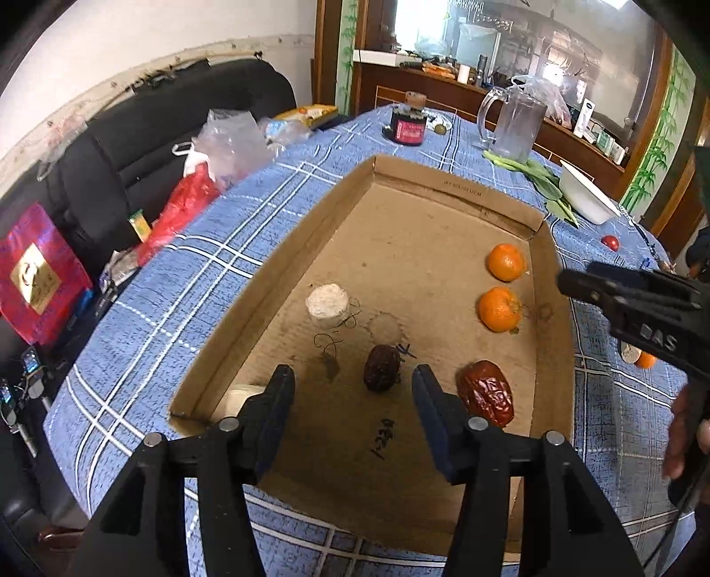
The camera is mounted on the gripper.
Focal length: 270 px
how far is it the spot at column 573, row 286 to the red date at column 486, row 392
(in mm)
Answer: Around 93 mm
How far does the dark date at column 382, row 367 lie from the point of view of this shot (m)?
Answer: Around 0.147 m
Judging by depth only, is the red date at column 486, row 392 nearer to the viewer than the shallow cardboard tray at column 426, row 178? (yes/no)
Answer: Yes
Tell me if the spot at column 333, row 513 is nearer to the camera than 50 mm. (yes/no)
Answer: No
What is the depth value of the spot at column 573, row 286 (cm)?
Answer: Around 13.7 cm
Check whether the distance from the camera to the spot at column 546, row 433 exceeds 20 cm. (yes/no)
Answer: No
